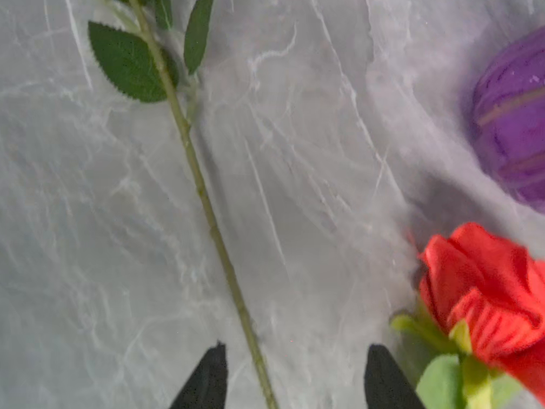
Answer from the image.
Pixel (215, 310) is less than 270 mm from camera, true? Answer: yes
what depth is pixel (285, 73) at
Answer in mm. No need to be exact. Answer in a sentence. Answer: Measured from the camera, pixel (285, 73) is 202 mm away.
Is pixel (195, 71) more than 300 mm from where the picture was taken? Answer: no
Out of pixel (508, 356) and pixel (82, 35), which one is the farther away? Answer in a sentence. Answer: Of pixel (508, 356) and pixel (82, 35), the more remote from the camera is pixel (82, 35).
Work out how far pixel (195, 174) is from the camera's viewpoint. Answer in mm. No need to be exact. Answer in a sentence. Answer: Seen from the camera, pixel (195, 174) lies at a depth of 178 mm.
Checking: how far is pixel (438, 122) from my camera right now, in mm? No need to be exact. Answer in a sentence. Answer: The range from the camera to pixel (438, 122) is 218 mm.
